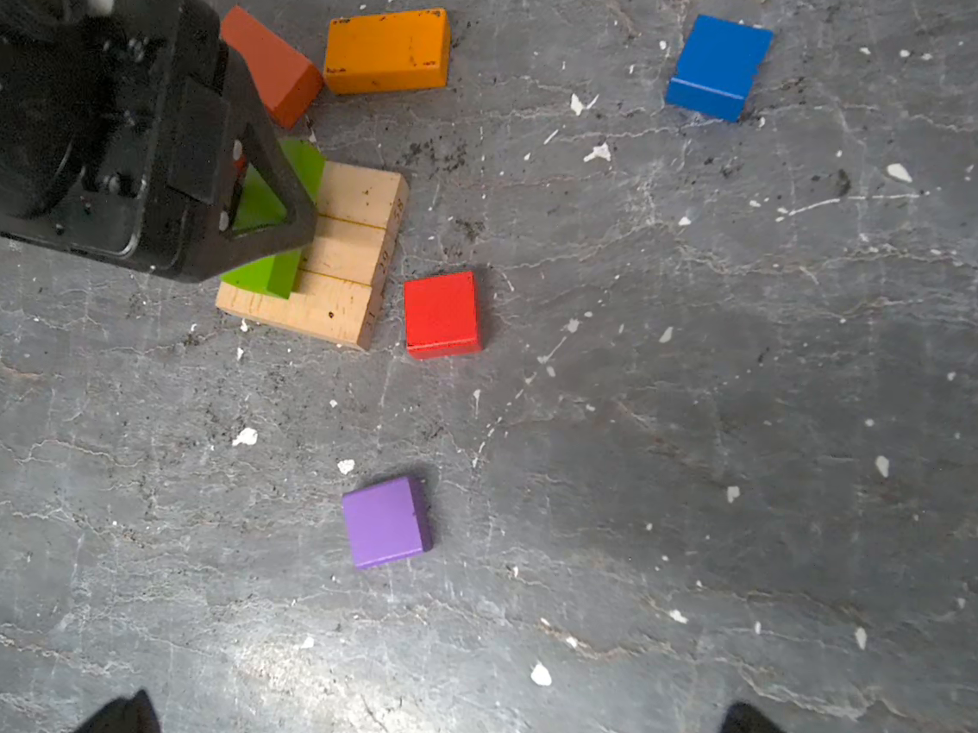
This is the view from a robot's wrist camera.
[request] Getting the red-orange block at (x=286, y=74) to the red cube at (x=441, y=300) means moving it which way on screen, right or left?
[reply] right
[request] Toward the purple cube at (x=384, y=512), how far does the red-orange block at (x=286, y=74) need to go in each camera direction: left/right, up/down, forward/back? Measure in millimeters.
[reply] right: 51 mm, down: 189 mm, back: 46 mm
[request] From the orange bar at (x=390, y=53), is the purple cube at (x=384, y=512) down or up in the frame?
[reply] down
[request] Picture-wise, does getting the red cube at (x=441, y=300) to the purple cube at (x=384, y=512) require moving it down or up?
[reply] down
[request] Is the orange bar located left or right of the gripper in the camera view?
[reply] left
